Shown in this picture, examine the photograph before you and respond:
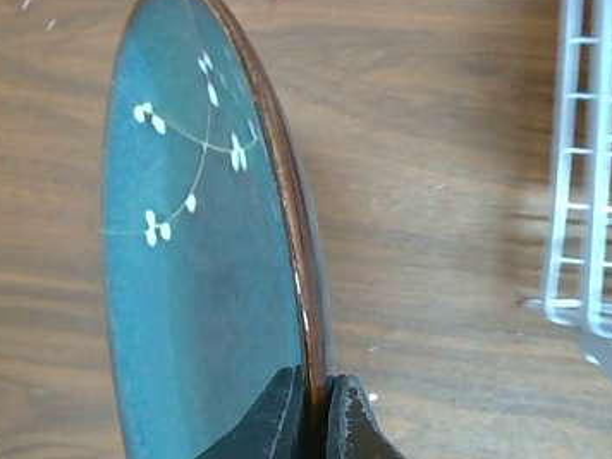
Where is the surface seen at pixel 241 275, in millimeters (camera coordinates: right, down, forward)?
(-16, 12, 172)

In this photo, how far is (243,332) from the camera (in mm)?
173

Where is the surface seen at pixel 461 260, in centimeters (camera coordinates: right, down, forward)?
(8.4, 1.7, 35.5)

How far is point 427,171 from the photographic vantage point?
0.358 m

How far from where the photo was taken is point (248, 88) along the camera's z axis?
0.513ft

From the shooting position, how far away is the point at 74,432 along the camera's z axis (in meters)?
0.362

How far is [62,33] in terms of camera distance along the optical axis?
1.216ft

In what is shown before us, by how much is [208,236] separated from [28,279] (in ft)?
0.719

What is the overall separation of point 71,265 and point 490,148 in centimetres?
23.3

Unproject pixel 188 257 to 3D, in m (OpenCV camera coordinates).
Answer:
(-0.034, 0.008, 0.196)

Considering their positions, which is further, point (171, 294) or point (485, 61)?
point (485, 61)

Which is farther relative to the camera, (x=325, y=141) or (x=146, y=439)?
(x=325, y=141)

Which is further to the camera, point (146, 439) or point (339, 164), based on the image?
point (339, 164)

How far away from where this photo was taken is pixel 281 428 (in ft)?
0.344

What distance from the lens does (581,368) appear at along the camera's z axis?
350mm

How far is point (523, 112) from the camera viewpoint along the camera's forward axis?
14.03 inches

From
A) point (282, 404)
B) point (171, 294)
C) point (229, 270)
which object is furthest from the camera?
point (171, 294)

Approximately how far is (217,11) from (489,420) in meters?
0.267

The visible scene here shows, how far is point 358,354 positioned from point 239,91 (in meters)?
0.222

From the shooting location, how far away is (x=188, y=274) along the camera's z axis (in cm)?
19.5

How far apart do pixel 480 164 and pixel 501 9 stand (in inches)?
3.29

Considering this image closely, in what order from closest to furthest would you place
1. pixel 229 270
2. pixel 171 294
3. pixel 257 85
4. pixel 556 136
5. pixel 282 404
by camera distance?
1. pixel 282 404
2. pixel 257 85
3. pixel 229 270
4. pixel 171 294
5. pixel 556 136

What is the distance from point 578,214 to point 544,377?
0.090m
